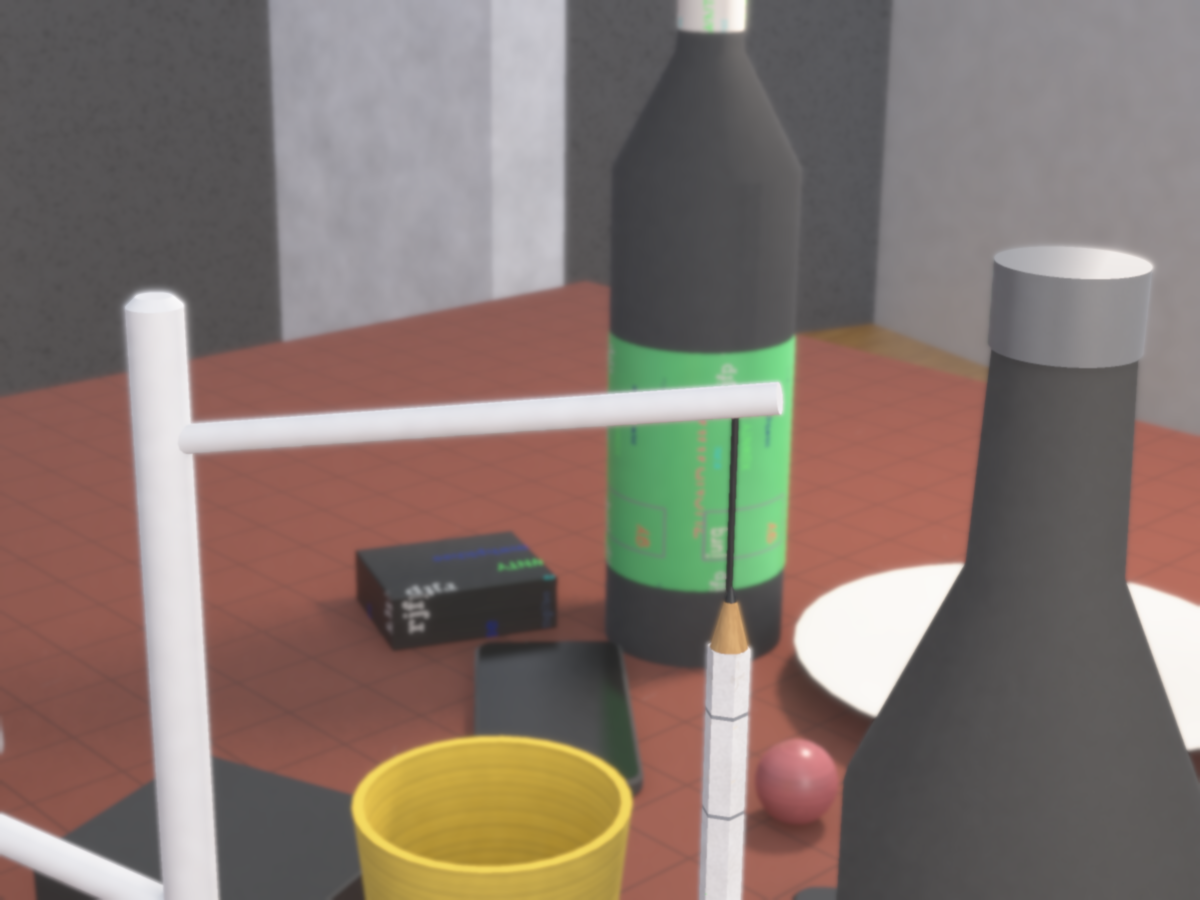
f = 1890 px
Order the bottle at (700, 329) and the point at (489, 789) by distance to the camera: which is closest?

The nearer one is the point at (489, 789).

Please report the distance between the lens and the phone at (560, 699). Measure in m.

About 0.850m.

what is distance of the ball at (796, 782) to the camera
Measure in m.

Somewhere near 0.744m.

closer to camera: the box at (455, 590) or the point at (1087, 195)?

The box at (455, 590), I think.

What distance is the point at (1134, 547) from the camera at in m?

The camera is 1.065m from the point at (1134, 547).

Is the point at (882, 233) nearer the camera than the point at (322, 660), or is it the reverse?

The point at (322, 660) sits closer.

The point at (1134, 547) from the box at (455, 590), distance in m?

I'd say 0.398m.

